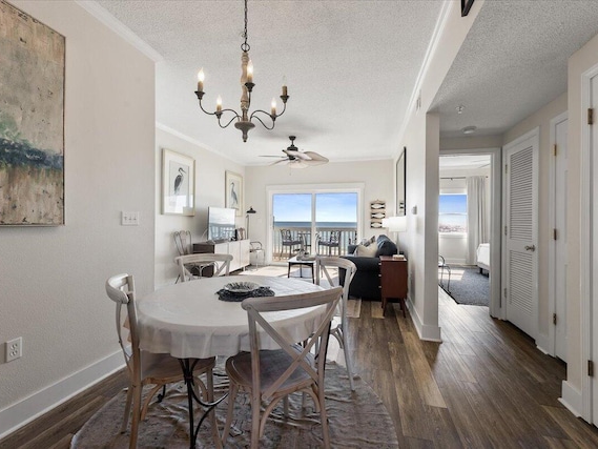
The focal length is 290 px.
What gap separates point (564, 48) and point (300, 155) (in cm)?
319

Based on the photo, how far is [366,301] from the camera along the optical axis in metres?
4.26

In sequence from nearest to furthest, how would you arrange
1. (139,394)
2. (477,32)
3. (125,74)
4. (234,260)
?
(139,394) → (477,32) → (125,74) → (234,260)

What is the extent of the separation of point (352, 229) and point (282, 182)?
7.11ft

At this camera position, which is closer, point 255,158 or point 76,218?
point 76,218

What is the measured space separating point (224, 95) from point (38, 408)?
3131 mm

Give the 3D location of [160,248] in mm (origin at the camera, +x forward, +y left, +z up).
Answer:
(4753, 2228, -388)

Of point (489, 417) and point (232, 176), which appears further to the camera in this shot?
point (232, 176)

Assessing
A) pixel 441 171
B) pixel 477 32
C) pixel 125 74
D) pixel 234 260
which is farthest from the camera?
pixel 441 171

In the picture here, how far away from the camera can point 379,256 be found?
13.9ft

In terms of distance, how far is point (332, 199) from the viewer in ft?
24.2

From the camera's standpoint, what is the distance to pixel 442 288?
197 inches

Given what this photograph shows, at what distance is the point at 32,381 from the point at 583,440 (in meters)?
3.09

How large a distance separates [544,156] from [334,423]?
292 cm

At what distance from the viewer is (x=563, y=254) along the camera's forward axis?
244 centimetres

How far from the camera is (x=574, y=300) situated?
181 centimetres

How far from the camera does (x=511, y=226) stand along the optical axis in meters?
3.24

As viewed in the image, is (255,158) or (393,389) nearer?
(393,389)

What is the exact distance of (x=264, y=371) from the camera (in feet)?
4.62

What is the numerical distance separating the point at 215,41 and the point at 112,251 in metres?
1.85

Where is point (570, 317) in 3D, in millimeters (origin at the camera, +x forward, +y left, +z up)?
(1865, -1754, -597)

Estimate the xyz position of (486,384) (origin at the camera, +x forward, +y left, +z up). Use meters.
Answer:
(2.08, -1.34, -1.14)

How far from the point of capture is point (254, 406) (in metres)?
1.24
